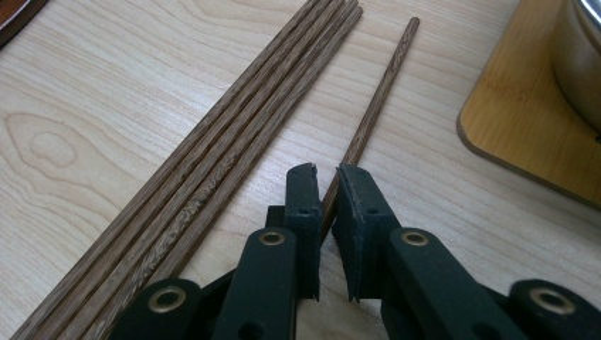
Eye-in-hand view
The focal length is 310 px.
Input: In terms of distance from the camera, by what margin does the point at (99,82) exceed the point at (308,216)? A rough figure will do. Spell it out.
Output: Seventy millimetres
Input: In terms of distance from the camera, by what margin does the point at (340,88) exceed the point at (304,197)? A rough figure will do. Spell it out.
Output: Fifty-four millimetres
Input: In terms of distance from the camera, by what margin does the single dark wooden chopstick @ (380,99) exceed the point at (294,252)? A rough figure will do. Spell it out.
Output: Sixty-five millimetres
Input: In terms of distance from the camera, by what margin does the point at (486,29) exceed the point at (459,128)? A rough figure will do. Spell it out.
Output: Twenty millimetres
